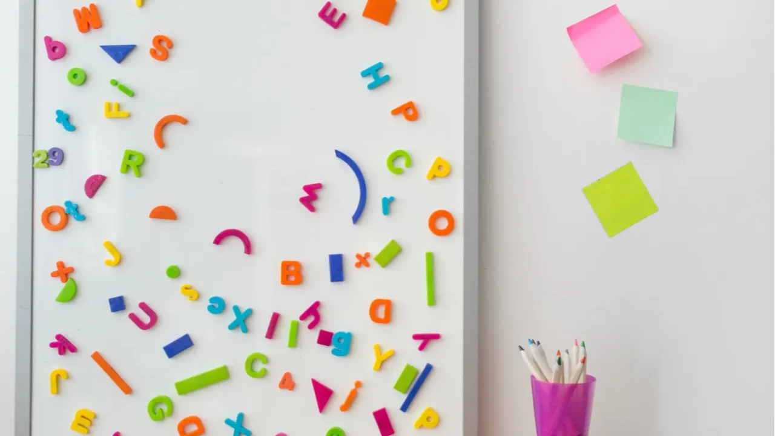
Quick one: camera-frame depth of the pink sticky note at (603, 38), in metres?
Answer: 1.065 metres
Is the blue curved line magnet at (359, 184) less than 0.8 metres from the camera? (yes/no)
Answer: no
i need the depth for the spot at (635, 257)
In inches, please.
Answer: 41.9 inches
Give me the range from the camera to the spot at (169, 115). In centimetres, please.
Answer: 111.0 centimetres
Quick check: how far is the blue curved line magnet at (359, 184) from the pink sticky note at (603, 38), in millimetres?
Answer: 382 millimetres
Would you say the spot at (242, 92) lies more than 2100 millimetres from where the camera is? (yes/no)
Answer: no
